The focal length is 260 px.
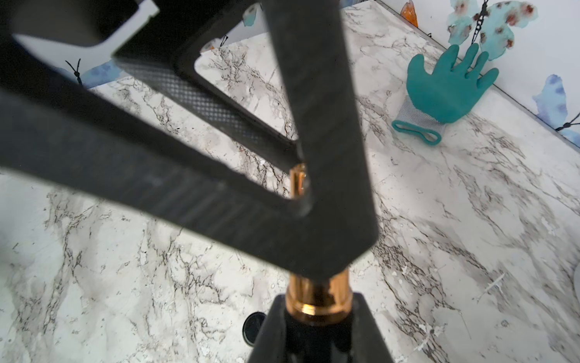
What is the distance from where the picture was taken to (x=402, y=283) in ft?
0.86

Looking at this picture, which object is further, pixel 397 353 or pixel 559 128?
pixel 559 128

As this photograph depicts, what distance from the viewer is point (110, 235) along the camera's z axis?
0.31 m

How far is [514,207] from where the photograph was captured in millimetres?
290

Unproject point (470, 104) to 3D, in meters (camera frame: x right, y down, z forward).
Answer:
(0.272, -0.107, 0.363)

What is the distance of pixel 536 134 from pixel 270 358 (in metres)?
0.46

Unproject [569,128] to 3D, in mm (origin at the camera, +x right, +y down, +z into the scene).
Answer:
(418, -74, 350)

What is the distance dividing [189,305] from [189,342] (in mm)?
29

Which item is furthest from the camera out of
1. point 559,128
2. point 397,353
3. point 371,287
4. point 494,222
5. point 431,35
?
point 431,35

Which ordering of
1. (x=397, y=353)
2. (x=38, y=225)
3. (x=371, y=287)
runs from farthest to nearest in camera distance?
(x=38, y=225)
(x=371, y=287)
(x=397, y=353)

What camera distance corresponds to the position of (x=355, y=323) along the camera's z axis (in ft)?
0.26

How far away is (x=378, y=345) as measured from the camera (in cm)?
7.1

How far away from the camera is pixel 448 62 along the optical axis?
0.40 metres

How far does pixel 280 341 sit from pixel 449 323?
0.785 feet

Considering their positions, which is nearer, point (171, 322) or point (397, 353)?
point (397, 353)

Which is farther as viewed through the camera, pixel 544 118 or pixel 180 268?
pixel 544 118

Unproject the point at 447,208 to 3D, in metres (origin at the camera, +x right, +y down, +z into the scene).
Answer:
(0.186, 0.029, 0.296)

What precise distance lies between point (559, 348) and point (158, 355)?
0.36 m

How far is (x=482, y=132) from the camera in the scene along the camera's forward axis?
34.7cm

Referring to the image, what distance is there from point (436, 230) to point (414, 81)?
0.720 feet

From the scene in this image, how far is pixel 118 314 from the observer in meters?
0.27

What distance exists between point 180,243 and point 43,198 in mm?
187

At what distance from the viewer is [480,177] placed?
31.2 cm
